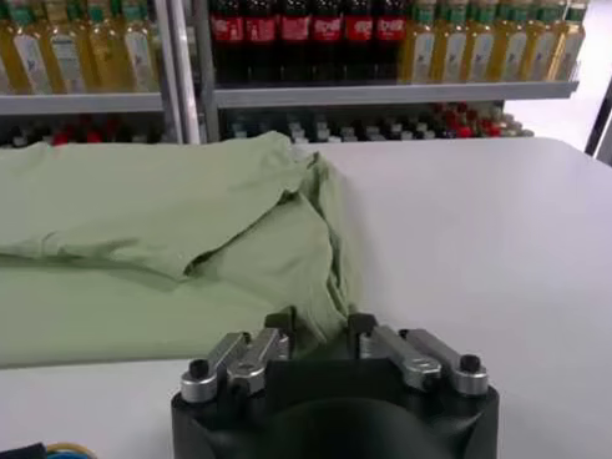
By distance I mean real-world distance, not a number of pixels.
From the point at (x=587, y=257) to the point at (x=373, y=36) it is 777 mm.
The real-world distance between the point at (x=163, y=65) and the point at (x=15, y=132) is approximately 554 mm.
Measured from the camera, the point at (x=373, y=36) is 914 mm away.
